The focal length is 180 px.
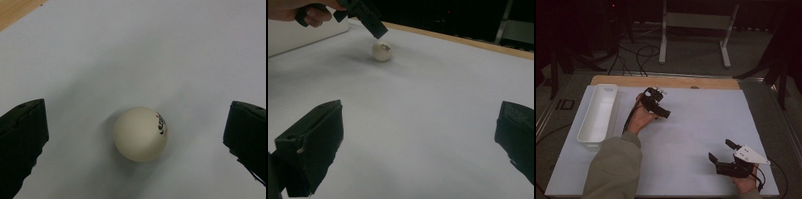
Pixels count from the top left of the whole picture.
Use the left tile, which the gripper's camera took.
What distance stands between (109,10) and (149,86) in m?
0.099

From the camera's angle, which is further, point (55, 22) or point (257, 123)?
point (55, 22)

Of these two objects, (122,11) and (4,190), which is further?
(122,11)

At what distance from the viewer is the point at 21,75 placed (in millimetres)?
166

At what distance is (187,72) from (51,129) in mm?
135

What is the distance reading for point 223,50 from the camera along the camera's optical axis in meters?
0.185

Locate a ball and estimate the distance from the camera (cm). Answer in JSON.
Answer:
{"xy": [140, 133], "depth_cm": 11.8}

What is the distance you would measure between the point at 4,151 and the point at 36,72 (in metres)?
0.130

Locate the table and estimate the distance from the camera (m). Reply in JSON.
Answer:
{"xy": [192, 50], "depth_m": 0.184}

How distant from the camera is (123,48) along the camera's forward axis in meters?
0.181

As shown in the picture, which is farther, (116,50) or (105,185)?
(116,50)

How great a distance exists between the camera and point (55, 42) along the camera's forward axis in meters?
0.180

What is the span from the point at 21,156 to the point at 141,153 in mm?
76

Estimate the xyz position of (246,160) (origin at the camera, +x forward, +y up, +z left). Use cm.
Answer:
(7.9, -2.5, -4.7)

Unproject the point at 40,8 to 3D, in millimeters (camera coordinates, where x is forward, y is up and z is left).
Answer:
(193, 102, 104)

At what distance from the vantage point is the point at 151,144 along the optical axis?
0.120 metres

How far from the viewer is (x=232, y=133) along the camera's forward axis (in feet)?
0.278

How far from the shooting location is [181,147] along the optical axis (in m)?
0.153

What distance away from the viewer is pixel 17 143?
0.210 ft
